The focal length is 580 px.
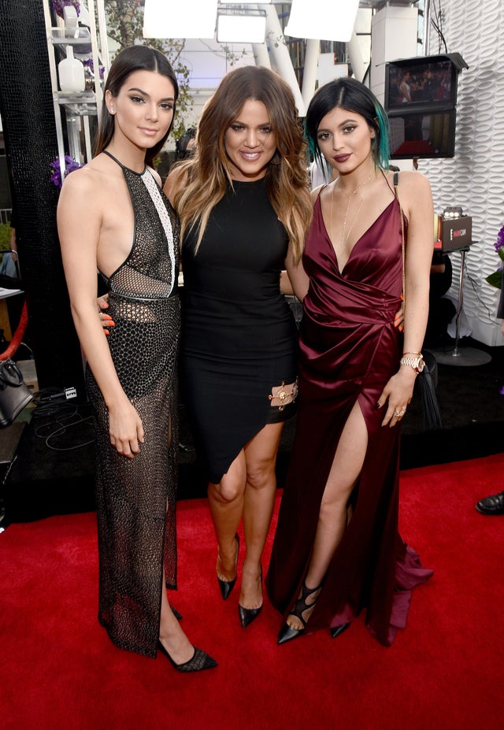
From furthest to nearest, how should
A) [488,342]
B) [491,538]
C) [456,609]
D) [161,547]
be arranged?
[488,342]
[491,538]
[456,609]
[161,547]

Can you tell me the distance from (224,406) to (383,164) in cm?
90

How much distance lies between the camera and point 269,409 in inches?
74.9

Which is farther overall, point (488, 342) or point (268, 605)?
point (488, 342)

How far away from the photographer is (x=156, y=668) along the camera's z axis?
6.07ft

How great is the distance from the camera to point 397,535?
2.06 m

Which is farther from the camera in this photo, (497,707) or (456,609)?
(456,609)

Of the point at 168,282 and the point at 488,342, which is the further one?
the point at 488,342

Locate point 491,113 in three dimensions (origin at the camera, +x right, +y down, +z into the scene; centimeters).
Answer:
(191, -200, 466)

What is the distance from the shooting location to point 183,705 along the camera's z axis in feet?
5.62

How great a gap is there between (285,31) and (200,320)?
4520 millimetres

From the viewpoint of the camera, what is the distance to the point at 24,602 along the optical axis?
2164mm

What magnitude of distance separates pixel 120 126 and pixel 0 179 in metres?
9.16

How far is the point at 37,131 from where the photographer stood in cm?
353

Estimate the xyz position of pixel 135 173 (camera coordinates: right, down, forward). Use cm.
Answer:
(-31, -51, 155)

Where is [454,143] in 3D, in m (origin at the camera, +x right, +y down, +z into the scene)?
(1.72, -1.88, 4.97)

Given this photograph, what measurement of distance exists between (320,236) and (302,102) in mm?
6671

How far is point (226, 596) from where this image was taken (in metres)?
2.16

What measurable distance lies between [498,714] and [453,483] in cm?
142

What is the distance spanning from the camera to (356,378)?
1796mm

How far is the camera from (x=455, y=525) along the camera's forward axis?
2600 mm

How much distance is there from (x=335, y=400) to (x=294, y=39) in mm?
8617

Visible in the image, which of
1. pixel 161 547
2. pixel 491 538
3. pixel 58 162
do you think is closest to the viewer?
pixel 161 547
